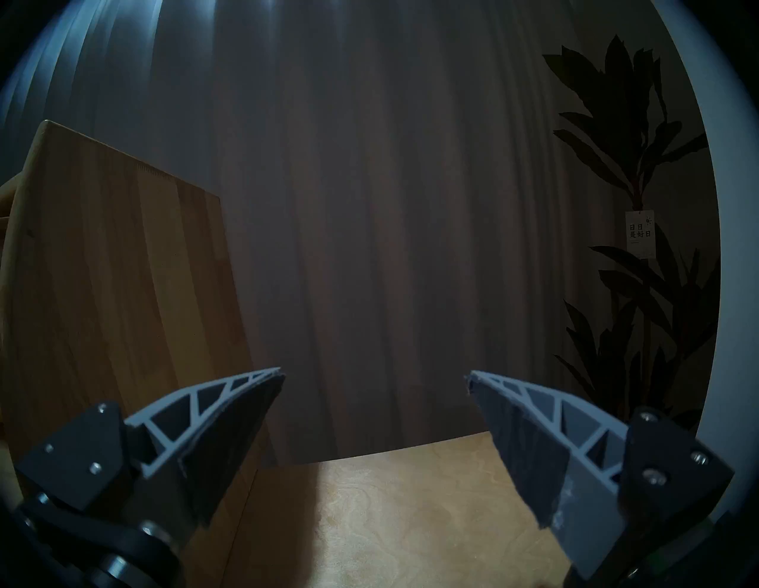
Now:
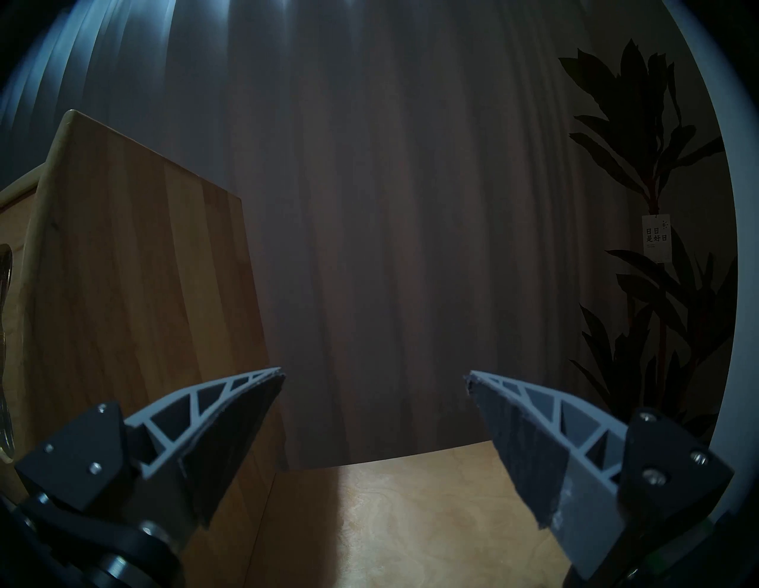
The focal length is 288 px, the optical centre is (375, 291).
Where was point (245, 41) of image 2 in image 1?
[230, 40]
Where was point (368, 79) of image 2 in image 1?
[352, 77]
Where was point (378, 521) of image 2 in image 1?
[355, 516]
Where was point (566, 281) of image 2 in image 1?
[551, 278]
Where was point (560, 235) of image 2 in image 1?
[544, 232]
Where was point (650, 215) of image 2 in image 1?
[634, 211]
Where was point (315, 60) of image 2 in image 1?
[299, 58]
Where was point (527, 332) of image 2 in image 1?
[512, 328]
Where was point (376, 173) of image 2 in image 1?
[361, 171]
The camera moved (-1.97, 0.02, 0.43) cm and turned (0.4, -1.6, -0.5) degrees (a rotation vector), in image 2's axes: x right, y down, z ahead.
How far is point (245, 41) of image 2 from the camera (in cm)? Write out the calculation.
In image 1: (230, 40)
Lens distortion: too large to triangulate
Estimated depth ≈ 83.3 cm
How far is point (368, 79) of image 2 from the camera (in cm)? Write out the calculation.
In image 1: (352, 77)
Lens distortion: too large to triangulate
Estimated depth ≈ 84.5 cm
